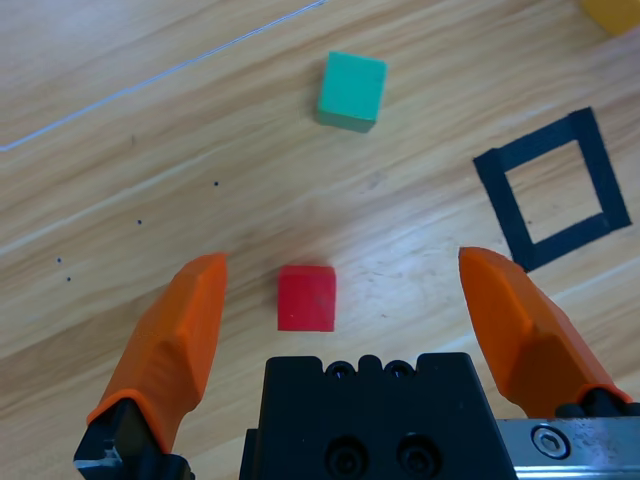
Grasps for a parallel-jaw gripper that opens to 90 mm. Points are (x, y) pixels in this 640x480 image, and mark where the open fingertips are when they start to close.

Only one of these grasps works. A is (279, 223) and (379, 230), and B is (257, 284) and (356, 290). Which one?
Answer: B

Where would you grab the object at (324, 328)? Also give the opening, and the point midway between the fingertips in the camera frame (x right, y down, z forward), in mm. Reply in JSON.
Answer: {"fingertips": [[265, 292], [347, 293]], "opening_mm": 62, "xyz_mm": [-9, 38, 298]}

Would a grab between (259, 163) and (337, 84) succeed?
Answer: No

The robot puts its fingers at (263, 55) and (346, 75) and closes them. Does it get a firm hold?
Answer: No

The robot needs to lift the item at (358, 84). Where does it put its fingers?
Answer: [[306, 90], [389, 107]]

